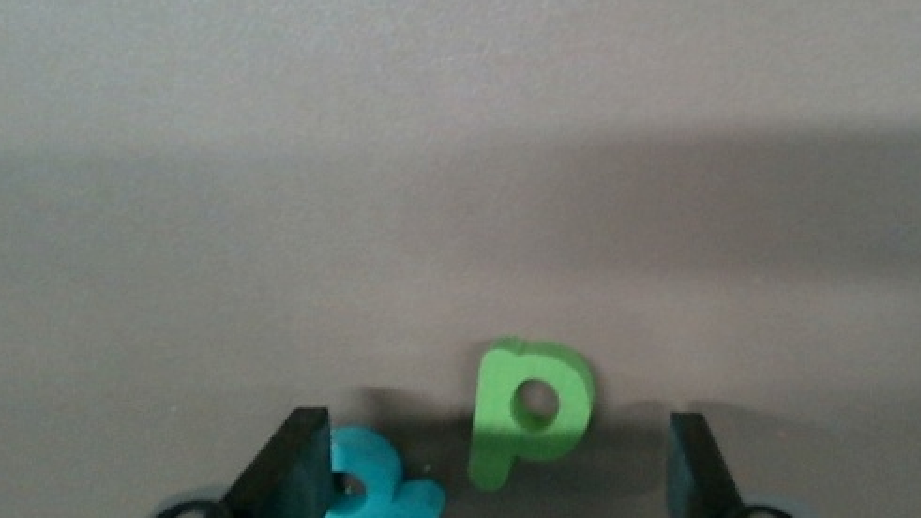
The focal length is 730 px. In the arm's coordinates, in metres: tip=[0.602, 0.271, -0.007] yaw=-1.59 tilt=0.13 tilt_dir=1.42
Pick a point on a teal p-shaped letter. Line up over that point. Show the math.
Teal p-shaped letter: pixel (376, 492)
Where the gripper would land: (504, 440)
Gap right in the picture ≈ -0.027 m
Gap up in the picture ≈ -0.009 m
Picture right, in the arm's axes = (cos(yaw), sin(yaw)) = (cos(-1.59), sin(-1.59)) = (-0.019, -1.000)
Picture up, in the arm's axes = (-sin(yaw), cos(yaw)) = (1.000, -0.019)
Move = gap right · picture right + gap up · picture up = -0.027 · (-0.019, -1.000) + (-0.009) · (1.000, -0.019) = (-0.008, 0.027) m
Goal = tip + move = (0.602, 0.271) + (-0.008, 0.027) = (0.594, 0.298) m
Distance to move = √((-0.008)² + 0.027²) = 0.028 m
Lined up before the move (within 0.02 m)? 0.028 ≥ 0.02, so no
